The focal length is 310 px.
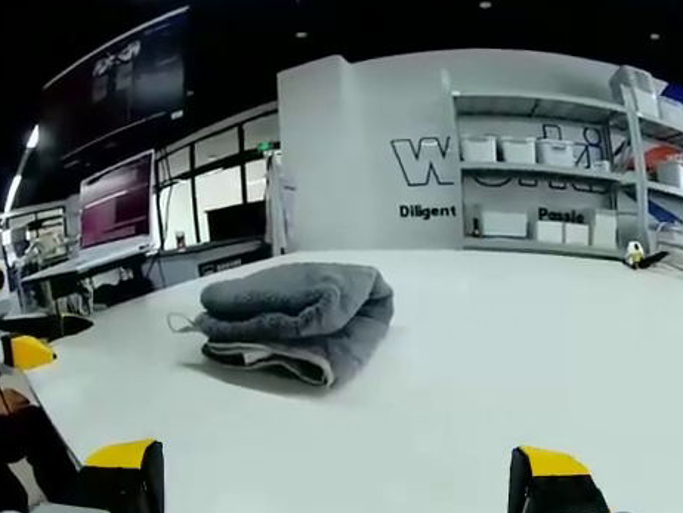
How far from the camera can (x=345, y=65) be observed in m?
2.754

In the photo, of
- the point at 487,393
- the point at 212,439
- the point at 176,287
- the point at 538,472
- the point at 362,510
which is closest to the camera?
the point at 538,472

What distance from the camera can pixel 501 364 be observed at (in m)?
0.257

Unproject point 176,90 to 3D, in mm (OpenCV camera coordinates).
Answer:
(-379, -414, 595)

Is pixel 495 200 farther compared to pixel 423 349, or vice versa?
pixel 495 200

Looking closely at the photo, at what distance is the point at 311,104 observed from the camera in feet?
9.350

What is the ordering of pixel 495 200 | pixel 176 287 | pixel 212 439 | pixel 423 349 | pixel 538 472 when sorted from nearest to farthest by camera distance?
pixel 538 472
pixel 212 439
pixel 423 349
pixel 176 287
pixel 495 200

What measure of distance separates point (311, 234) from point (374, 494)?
294.6 centimetres

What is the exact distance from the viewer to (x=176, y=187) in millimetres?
4616

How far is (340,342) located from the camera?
261mm

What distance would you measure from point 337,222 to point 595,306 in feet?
8.639

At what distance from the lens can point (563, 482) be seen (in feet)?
0.185

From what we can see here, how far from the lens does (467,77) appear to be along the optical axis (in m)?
2.452

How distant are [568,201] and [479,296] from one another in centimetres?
257.1

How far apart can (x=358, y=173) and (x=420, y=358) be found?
2.697 m

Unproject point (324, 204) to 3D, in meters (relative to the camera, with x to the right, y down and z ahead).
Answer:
(-0.158, -0.498, 2.965)

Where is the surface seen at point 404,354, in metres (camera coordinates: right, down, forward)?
(0.065, 0.098, 0.302)

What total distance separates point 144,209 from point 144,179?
0.079m

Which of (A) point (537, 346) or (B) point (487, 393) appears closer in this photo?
(B) point (487, 393)

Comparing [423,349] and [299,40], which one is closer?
[423,349]

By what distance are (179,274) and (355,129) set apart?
2025mm

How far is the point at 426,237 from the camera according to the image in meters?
2.826

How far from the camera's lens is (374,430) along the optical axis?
18.3 centimetres
